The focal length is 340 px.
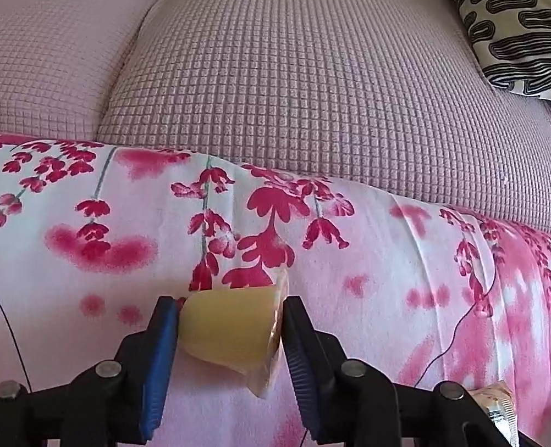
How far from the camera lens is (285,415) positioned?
125 millimetres

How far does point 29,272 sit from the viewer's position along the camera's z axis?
11.8 centimetres

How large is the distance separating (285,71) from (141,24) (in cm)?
17.0

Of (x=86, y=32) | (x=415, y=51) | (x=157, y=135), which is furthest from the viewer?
(x=415, y=51)

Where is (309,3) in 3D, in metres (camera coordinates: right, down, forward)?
(0.041, -0.217, 0.283)

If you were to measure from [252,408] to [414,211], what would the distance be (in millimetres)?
142

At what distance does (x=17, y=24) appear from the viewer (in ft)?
0.694

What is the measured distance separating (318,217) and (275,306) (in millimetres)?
68

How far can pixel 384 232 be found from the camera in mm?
178

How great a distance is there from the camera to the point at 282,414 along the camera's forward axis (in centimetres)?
12.5

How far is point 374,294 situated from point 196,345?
89mm

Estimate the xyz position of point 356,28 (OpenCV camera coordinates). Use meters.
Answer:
(0.081, -0.179, 0.271)

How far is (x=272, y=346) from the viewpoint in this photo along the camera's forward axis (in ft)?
0.361

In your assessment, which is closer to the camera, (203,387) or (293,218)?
(203,387)

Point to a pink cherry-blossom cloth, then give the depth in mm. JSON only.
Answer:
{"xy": [7, 238], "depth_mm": 121}

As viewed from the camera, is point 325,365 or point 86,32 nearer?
point 325,365

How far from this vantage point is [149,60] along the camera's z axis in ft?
0.747

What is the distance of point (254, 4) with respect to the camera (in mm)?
266
